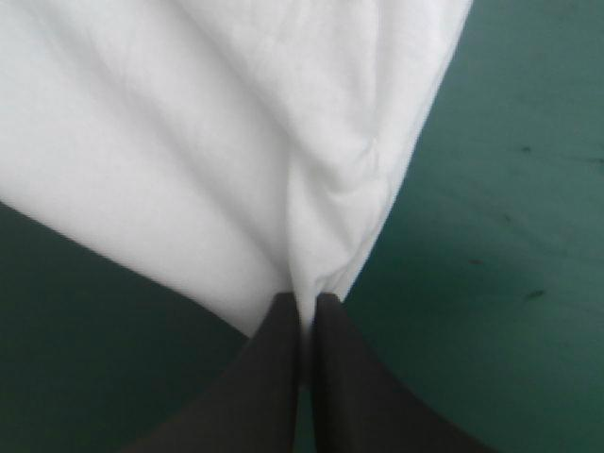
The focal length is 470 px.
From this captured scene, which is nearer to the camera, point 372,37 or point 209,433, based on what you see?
point 209,433

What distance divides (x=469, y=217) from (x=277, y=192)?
5.4 cm

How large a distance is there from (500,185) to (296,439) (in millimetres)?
98

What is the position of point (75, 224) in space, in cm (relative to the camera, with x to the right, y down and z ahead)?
(-6.7, 0.6, 13.9)

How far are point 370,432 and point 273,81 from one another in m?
0.089

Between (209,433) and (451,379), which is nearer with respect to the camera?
(209,433)

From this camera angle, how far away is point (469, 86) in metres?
0.125

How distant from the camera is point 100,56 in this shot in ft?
0.421

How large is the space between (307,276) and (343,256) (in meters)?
0.011

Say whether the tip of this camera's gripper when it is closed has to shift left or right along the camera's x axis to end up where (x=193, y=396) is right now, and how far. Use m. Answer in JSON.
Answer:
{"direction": "left", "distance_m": 0.035}

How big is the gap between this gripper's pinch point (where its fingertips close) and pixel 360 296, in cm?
2.2

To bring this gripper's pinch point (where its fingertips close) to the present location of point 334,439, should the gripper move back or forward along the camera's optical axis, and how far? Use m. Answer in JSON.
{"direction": "back", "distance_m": 0.061}

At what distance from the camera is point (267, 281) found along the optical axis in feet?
0.444

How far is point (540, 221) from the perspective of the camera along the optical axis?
0.128 meters

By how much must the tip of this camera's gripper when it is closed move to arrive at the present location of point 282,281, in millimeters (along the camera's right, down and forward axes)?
(-7, -10, 12)

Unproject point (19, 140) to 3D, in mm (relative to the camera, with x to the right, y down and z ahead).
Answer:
(-81, -19, 136)

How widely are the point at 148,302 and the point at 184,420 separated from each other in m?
0.084

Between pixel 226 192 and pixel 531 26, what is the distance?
0.300 feet

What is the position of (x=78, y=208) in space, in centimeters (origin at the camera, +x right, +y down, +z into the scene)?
(-6.5, 0.1, 13.8)

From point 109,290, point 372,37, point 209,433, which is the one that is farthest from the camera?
point 109,290

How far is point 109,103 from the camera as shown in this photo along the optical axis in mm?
133

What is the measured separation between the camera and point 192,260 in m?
0.137

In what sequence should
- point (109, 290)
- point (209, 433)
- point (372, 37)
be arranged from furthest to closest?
point (109, 290) > point (372, 37) > point (209, 433)

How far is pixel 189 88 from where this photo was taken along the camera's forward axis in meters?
0.129

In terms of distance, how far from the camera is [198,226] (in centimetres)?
13.6

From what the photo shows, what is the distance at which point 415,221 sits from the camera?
13.2 centimetres
